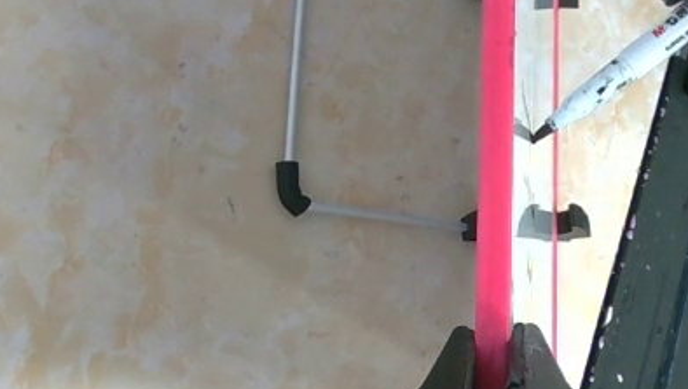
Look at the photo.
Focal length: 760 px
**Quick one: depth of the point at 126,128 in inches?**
13.5 inches from the camera.

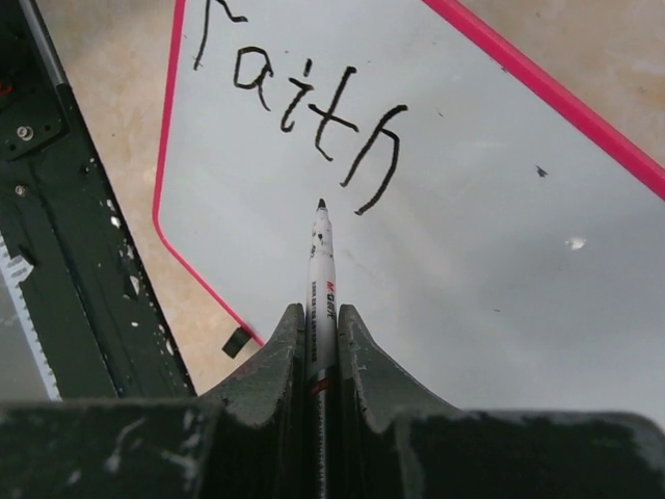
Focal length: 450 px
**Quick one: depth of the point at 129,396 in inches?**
15.8 inches from the camera.

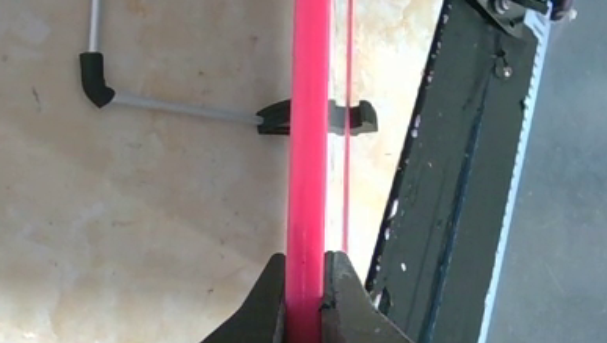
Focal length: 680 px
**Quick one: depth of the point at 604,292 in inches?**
25.0 inches from the camera.

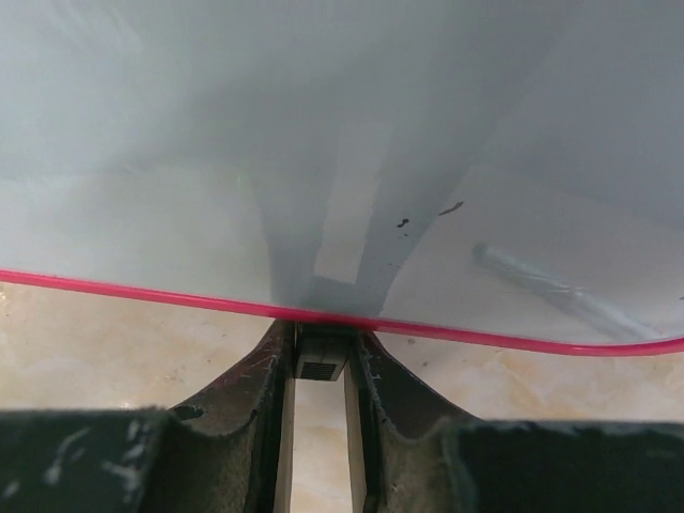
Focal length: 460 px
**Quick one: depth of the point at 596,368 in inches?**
6.3 inches from the camera.

